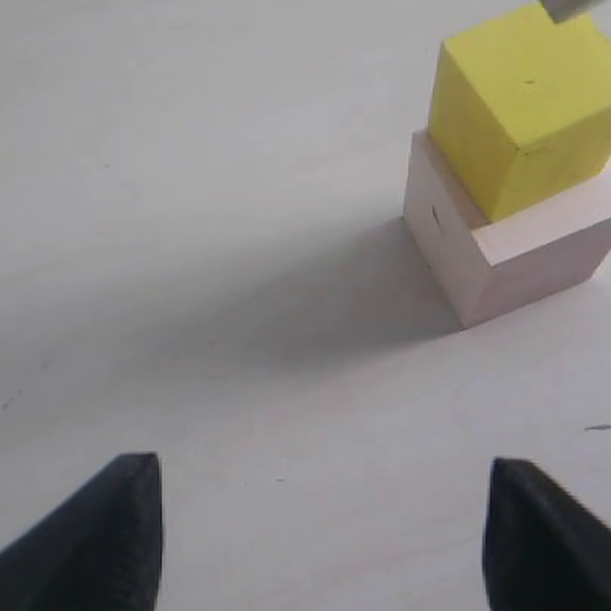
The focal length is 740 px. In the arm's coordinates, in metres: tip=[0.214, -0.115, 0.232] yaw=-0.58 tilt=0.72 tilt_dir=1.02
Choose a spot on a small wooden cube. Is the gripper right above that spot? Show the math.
Small wooden cube: at (493, 269)
Where the gripper would land: (340, 566)
Gap right in the picture ≈ 0.071 m
Gap up in the picture ≈ 0.125 m
Picture right, in the arm's axes = (cos(yaw), sin(yaw)) = (cos(-0.58), sin(-0.58)) = (0.836, -0.548)
Picture up, in the arm's axes = (-sin(yaw), cos(yaw)) = (0.548, 0.836)
Move = gap right * picture right + gap up * picture up = 0.071 * (0.836, -0.548) + 0.125 * (0.548, 0.836) = (0.128, 0.066) m
Target = tip + move = (0.214, -0.115) + (0.128, 0.066) = (0.342, -0.049) m
Distance to move = sqrt(0.128^2 + 0.066^2) = 0.144 m
Lined up (within 0.02 m)? 0.144 >= 0.02, so no
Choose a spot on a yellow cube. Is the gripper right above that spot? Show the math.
Yellow cube: at (536, 97)
Where the gripper would land: (340, 566)
Gap right in the picture ≈ 0.079 m
Gap up in the picture ≈ 0.170 m
Picture right, in the arm's axes = (cos(yaw), sin(yaw)) = (cos(-0.58), sin(-0.58)) = (0.836, -0.548)
Picture up, in the arm's axes = (-sin(yaw), cos(yaw)) = (0.548, 0.836)
Move = gap right * picture right + gap up * picture up = 0.079 * (0.836, -0.548) + 0.170 * (0.548, 0.836) = (0.159, 0.099) m
Target = tip + move = (0.214, -0.115) + (0.159, 0.099) = (0.373, -0.016) m
Distance to move = sqrt(0.159^2 + 0.099^2) = 0.187 m
Lined up (within 0.02 m)? 0.187 >= 0.02, so no
